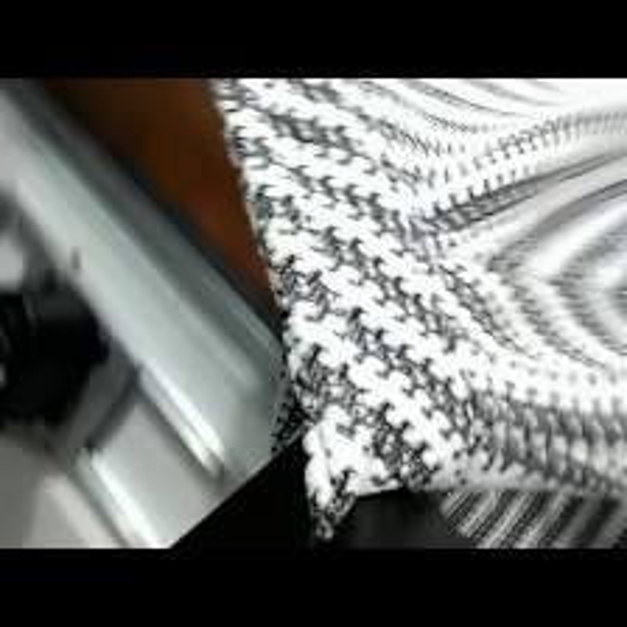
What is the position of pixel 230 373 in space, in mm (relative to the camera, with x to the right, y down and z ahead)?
(-36, 22, 555)

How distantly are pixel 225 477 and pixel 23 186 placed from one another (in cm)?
38.2

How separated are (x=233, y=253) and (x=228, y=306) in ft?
0.173

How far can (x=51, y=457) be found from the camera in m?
0.633

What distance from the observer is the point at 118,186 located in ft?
2.090

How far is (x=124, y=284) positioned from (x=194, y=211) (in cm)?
9.6

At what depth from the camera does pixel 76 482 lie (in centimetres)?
61.7

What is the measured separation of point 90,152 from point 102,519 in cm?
36.9

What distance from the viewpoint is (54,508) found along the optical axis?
628 millimetres

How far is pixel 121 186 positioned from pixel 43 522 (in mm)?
341

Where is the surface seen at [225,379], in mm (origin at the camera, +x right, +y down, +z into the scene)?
(-41, 27, 557)

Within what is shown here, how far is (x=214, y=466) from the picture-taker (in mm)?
553

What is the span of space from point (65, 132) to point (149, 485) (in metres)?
0.378

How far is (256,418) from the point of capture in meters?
0.543

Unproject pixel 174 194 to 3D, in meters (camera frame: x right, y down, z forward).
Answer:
(-0.095, -0.149, 0.621)

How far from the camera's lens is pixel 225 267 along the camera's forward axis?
57.8 centimetres

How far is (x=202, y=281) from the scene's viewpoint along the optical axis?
57.9cm

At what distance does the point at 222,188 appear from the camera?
59.6 centimetres
